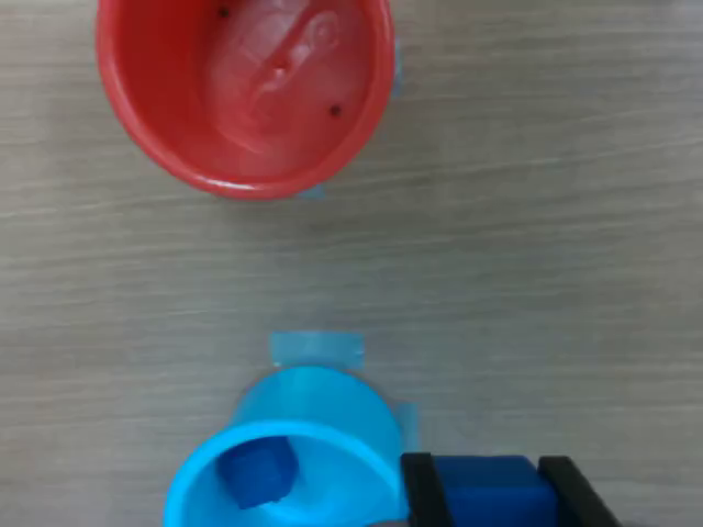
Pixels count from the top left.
is the point at (x=196, y=245) further away than 60 centimetres from cam
Answer yes or no.
no

is the point at (x=314, y=155) further away than 50 centimetres from cam
Answer yes or no.
no

is the point at (x=333, y=506) further away than 70 centimetres from cam
Answer yes or no.
no

is the point at (x=666, y=259) further away than 60 centimetres from cam
Answer yes or no.
no

is the point at (x=169, y=415) further away than 14 centimetres from cam
Answer yes or no.
yes

is the point at (x=566, y=204) further away than 10 centimetres from cam
Answer yes or no.
yes

